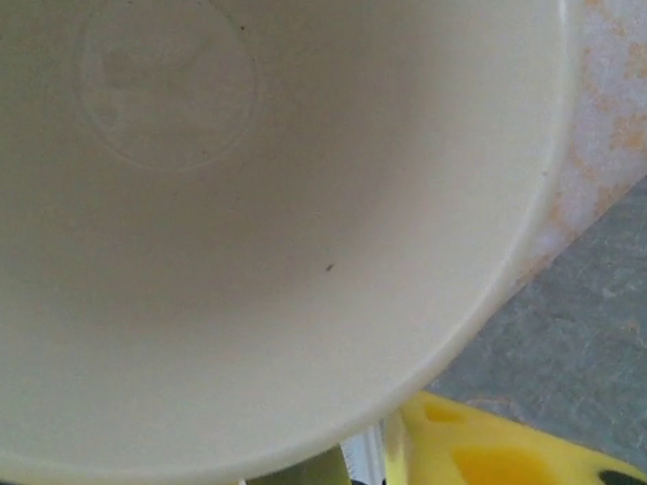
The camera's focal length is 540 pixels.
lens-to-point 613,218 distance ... 68.5 cm
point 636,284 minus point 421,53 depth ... 50.2 cm
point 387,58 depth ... 9.8 cm
